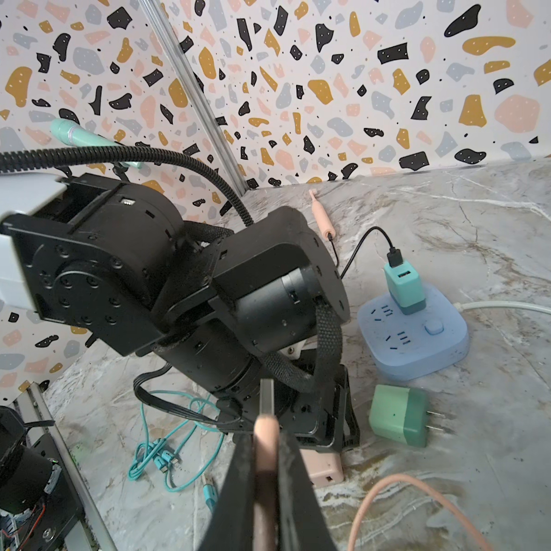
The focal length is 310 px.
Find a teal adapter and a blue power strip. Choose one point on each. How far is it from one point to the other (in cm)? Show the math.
Teal adapter: pixel (403, 286), depth ≈ 32.0 cm
Blue power strip: pixel (415, 334), depth ≈ 32.2 cm
Difference in the image plane ≈ 4.8 cm
Depth difference = 32.2 − 32.0 = 0.2 cm
Straight-line distance = √(difference in the image plane² + depth difference²) = √(4.8² + 0.2²) = 4.8 cm
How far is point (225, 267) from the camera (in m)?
0.163
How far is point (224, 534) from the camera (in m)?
0.061
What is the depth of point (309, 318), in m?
0.160
